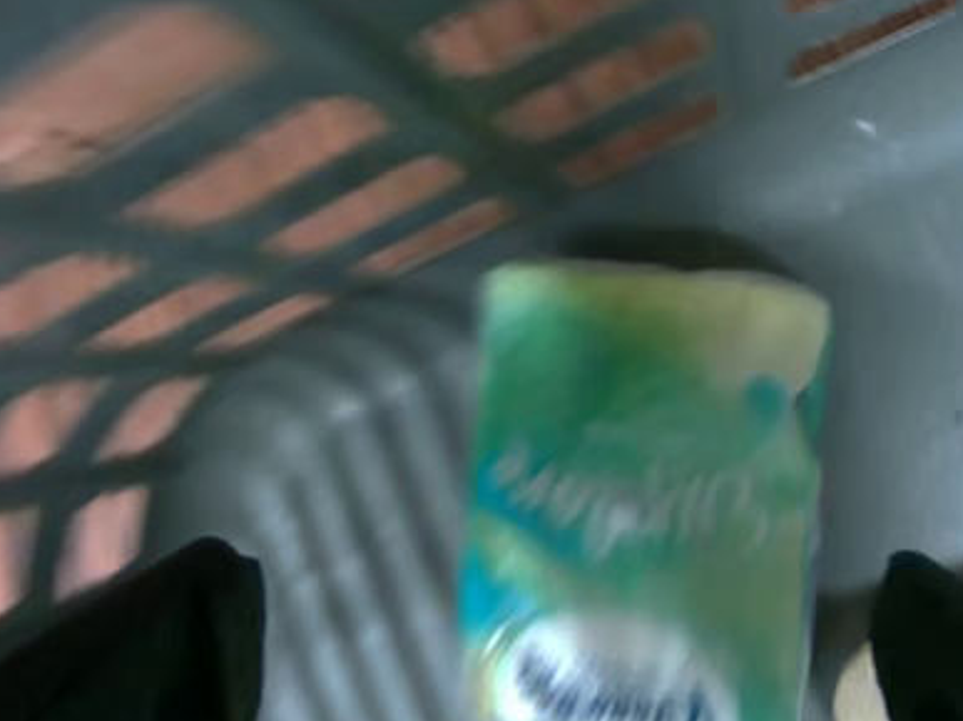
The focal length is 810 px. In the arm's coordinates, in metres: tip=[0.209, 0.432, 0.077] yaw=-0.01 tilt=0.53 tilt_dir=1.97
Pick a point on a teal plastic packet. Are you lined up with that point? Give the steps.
Teal plastic packet: at (648, 476)
Going straight down, the gripper lands at: (593, 536)
Gap right in the image ~ 0.008 m
Gap up in the image ~ 0.009 m
Image right, in the arm's axes = (cos(yaw), sin(yaw)) = (cos(-0.01), sin(-0.01)) = (1.000, -0.010)
Image up, in the arm's axes = (-sin(yaw), cos(yaw)) = (0.010, 1.000)
Move = gap right * image right + gap up * image up = 0.008 * (1.000, -0.010) + 0.009 * (0.010, 1.000) = (0.008, 0.009) m
New position = tip + move = (0.209, 0.432) + (0.008, 0.009) = (0.217, 0.441) m
Distance to move = sqrt(0.008**2 + 0.009**2) = 0.012 m
Lined up (within 0.02 m)? 0.012 < 0.02, so yes
